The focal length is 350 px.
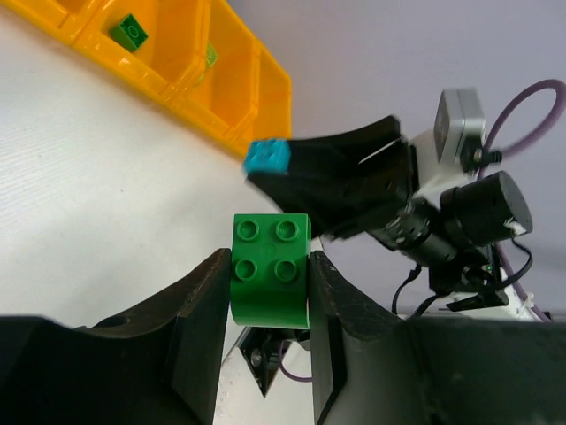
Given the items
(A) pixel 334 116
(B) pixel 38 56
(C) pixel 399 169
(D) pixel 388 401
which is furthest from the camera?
(A) pixel 334 116

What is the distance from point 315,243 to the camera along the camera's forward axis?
846mm

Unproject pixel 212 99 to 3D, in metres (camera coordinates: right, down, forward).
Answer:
(-0.107, -0.188, 0.549)

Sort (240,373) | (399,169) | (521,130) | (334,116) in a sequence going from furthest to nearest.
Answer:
(334,116), (521,130), (240,373), (399,169)

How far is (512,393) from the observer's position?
0.030 metres

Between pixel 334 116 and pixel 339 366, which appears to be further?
pixel 334 116

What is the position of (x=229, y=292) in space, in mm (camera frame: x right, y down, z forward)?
(-20, 29, 135)

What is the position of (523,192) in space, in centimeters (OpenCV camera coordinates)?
(44.8, -4.6, 62.7)

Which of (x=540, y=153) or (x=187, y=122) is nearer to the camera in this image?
(x=187, y=122)

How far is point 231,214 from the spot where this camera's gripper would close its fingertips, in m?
0.427

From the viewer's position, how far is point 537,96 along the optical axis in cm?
55.7

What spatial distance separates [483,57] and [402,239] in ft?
1.478

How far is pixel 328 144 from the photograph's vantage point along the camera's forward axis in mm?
288

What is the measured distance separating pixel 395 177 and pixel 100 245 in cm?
30.2

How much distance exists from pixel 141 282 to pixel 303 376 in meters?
0.456

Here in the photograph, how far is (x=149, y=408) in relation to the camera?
0.207 ft

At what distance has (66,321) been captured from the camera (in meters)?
0.325

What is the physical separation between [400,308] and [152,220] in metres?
0.654

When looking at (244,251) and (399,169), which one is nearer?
(244,251)

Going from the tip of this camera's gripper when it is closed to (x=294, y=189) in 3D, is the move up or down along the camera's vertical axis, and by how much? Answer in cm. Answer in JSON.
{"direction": "up", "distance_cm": 3.9}

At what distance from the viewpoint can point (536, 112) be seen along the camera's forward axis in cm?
56.7

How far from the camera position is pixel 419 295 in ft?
2.728

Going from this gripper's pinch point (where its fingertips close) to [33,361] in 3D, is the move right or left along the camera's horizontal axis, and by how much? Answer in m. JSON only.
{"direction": "left", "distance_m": 0.020}

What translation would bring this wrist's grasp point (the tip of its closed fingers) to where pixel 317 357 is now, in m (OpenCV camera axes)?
(0.016, 0.021, -0.056)

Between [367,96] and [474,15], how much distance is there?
20.6 cm

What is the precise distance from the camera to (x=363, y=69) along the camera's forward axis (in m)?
0.645

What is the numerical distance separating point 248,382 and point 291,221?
50.0 cm
